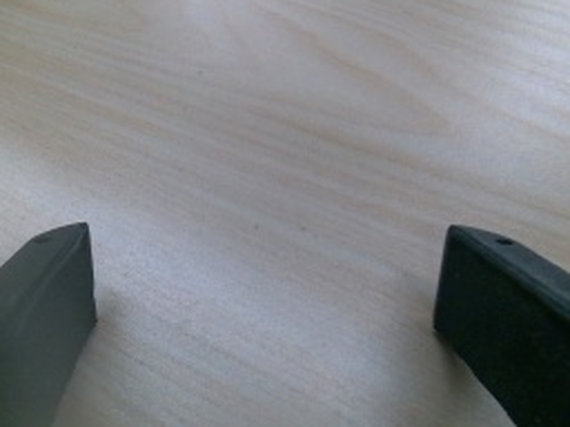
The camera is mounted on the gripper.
From the camera's point of view, which is nearer: the surface at (150, 165) or the surface at (528, 403)?
1. the surface at (150, 165)
2. the surface at (528, 403)
Answer: 2. the surface at (528, 403)
Which has the lower depth value, the surface at (321, 114) or the surface at (194, 250)?
1. the surface at (194, 250)
2. the surface at (321, 114)
Answer: 1. the surface at (194, 250)
What's the 3D distance the surface at (150, 165) to the surface at (479, 288)?
1. 0.040 metres
2. 0.080 metres
Answer: 2. 0.080 metres
Please tell me whether the surface at (390, 212) or the surface at (479, 288) is farther from the camera.
1. the surface at (390, 212)
2. the surface at (479, 288)
Answer: 1. the surface at (390, 212)
Compute the depth of the surface at (87, 67) in camera coordinates.
1. 0.262 metres
2. 0.037 metres
3. 0.071 metres
4. 0.137 metres
Answer: 4. 0.137 metres
